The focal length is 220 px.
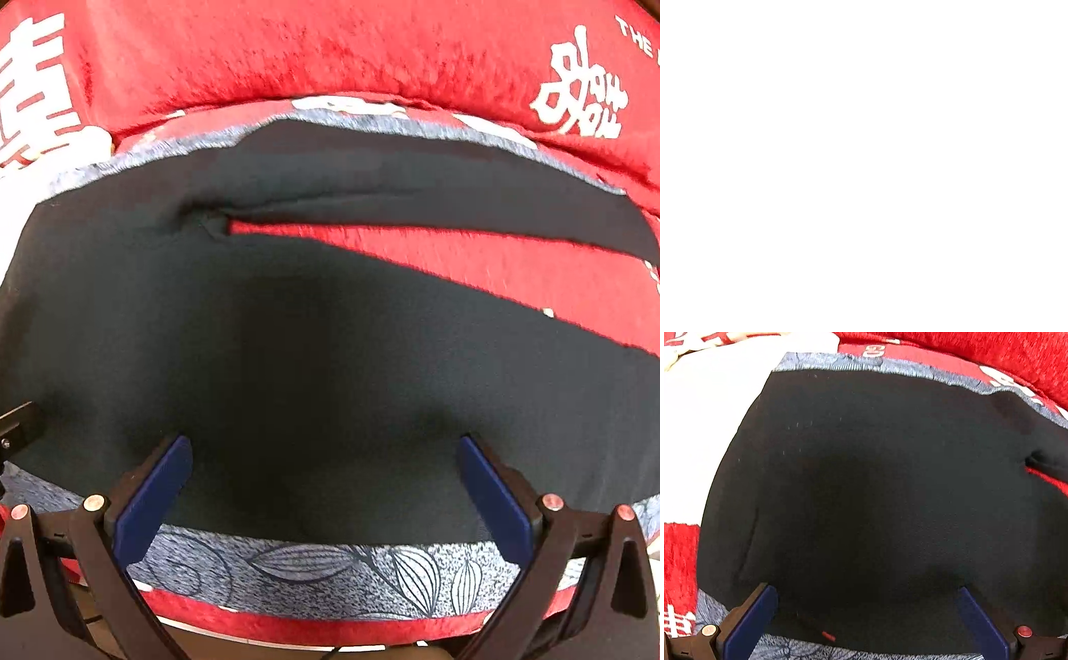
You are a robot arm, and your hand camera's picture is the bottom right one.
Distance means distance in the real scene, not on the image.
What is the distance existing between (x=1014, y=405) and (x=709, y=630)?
346mm

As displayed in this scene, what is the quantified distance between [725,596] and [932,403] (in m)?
0.271

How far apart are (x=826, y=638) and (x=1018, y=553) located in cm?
16.1

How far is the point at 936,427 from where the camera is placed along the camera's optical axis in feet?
0.569

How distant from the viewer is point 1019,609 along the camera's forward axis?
11.8 cm

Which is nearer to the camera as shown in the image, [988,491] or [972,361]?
[988,491]

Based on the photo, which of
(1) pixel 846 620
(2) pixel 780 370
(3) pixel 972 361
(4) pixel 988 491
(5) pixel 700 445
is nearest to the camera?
(1) pixel 846 620

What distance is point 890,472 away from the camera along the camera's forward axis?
0.166 metres

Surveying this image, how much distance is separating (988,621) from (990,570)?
0.249 feet

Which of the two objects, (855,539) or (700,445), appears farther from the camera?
(700,445)

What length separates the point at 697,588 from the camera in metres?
0.142

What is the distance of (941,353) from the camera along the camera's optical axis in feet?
1.150

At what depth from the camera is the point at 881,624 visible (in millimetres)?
129

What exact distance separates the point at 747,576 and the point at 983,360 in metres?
0.513

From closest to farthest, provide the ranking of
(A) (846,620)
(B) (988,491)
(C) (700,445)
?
(A) (846,620)
(B) (988,491)
(C) (700,445)

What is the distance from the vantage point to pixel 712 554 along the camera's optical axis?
5.88 inches

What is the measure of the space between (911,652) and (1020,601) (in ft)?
0.310

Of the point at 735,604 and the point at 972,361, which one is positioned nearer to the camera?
the point at 735,604

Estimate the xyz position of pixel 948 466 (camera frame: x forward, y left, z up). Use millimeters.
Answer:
(159, -64, 24)

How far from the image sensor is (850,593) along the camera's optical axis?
0.137 m

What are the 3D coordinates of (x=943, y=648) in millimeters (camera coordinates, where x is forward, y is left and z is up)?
(122, -58, -110)

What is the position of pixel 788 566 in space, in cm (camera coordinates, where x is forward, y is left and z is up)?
(14.4, 5.7, -5.1)

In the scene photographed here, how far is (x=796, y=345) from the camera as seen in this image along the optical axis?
0.297 metres
